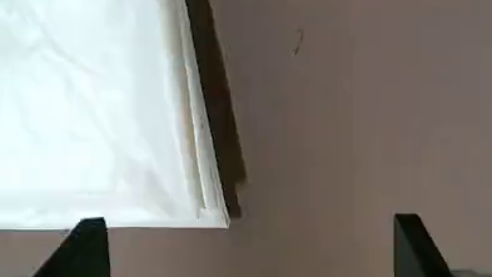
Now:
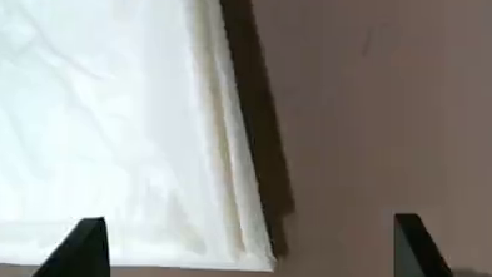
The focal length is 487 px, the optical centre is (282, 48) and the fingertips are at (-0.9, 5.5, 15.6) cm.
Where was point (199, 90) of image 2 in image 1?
[172, 88]
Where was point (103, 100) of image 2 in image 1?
[96, 92]
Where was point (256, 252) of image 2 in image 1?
[214, 214]
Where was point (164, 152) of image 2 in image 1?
[143, 134]
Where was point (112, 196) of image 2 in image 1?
[98, 171]
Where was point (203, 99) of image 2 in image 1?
[175, 96]
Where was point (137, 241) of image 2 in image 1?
[118, 207]
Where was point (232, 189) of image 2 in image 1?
[196, 167]
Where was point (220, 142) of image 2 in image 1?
[188, 130]
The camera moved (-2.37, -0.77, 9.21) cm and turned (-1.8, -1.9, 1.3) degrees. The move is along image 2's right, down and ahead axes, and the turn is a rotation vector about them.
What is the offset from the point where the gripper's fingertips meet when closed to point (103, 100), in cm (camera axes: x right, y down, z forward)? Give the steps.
In image 1: (96, 92)
Lens distortion: small
Corrected for the turn = (96, 92) rotated by (1.8, 1.9, -1.3) degrees = (116, 80)
Disparity in y = 80 - 100 = -20 px
Pixels from centre = 80 - 48 = 32 px
Depth = (focal length * move down - pixels from centre * move ahead) / disparity = (487 * (-0.77) - 32 * 9.21) / (-20) = (-374.99 - 294.72) / (-20) = -669.71 / (-20) = 33.5 cm
Right of the camera = (x - centre x) * depth / focal length = (103 - 282) * 33.5 / 487 = -12.3 cm
Down from the camera = (y - centre y) * depth / focal length = (100 - 48) * 33.5 / 487 = 3.6 cm
From the fingertips = (right, down, depth) - fingertips = (-12.3, 3.6, 33.5) - (-0.9, 5.5, 15.6) = (-11.4, -1.9, 17.9) cm
Would closing now pinch that exact spot? no
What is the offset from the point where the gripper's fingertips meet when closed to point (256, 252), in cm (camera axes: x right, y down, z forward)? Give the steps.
In image 1: (214, 214)
Lens distortion: small
Corrected for the turn = (214, 214) rotated by (1.8, 1.9, -1.3) degrees = (235, 198)
Disparity in y = 198 - 252 = -54 px
Pixels from centre = 198 - 48 = 150 px
Depth = (focal length * move down - pixels from centre * move ahead) / disparity = (487 * (-0.77) - 150 * 9.21) / (-54) = (-374.99 - 1381.5) / (-54) = -1756.49 / (-54) = 32.5 cm
Right of the camera ≈ -1.8 cm
Down from the camera ≈ 13.8 cm
From the fingertips = (right, down, depth) - fingertips = (-1.8, 13.8, 32.5) - (-0.9, 5.5, 15.6) = (-0.9, 8.3, 16.9) cm
Would closing now pinch that exact spot? no
